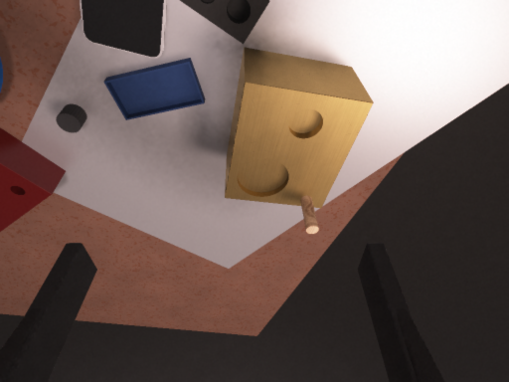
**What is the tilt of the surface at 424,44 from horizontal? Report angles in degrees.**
0

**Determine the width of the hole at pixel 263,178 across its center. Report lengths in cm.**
5.5

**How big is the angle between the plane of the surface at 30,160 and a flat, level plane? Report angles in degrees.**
90

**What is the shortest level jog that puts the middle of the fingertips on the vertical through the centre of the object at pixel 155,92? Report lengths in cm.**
11.3

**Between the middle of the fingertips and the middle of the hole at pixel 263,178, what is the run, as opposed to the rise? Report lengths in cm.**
14.1

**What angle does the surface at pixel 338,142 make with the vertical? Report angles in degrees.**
90

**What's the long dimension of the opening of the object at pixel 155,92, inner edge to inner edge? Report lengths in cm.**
8.8

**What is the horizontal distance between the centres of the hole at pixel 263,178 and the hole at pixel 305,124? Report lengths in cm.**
7.6

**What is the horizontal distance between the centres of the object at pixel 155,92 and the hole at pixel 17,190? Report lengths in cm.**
20.8

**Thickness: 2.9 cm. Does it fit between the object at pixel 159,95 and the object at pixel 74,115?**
Yes.

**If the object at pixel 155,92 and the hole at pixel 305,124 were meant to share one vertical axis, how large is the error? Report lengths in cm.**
14.8

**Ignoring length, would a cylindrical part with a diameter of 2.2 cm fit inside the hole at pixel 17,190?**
No.

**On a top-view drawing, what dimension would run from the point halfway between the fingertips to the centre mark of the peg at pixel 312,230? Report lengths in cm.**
18.7

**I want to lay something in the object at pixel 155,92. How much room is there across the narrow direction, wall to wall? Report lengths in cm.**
4.2

